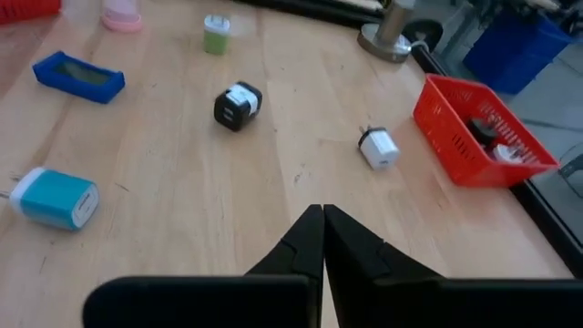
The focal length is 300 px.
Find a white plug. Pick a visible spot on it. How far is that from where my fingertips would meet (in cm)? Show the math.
Where the fingertips would meet: at (321, 215), depth ≈ 10.9 cm
White plug: at (377, 146), depth ≈ 30.7 cm
Forward = object depth − fingertip depth = 30.7 − 10.9 = 19.8 cm
Right of the fingertips ≈ 7.7 cm
Down from the fingertips ≈ -3.8 cm
Distance = √(forward² + right² + down²) = √(19.8² + 7.7² + (-3.8)²) = 21.6 cm
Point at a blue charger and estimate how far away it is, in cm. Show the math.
Location: (53, 197)
Edge pixels: (46, 223), (61, 173)
Span in pixels = √((61 − 46)² + (223 − 173)²) = 52 px
True span ≈ 3.3 cm
Depth = focal length × true span / span in pixels = 300 × 3.3 / 52 = 19.0 cm
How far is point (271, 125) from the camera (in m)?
0.320
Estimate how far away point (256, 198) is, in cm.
25.4
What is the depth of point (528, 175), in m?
0.336
